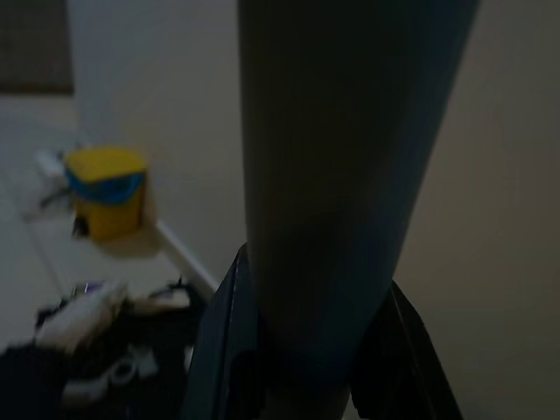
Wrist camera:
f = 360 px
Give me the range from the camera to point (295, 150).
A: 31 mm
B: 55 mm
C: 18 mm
B
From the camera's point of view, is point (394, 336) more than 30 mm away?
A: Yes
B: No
A
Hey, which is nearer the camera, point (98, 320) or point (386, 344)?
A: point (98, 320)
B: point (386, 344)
B
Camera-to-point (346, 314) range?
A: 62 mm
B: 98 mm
A
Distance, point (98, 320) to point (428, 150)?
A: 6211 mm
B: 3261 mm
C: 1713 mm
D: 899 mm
D
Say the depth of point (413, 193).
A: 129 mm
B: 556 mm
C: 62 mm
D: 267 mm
C
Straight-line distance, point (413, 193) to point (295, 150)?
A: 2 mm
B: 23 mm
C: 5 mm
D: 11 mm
B
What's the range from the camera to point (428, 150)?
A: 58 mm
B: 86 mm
A
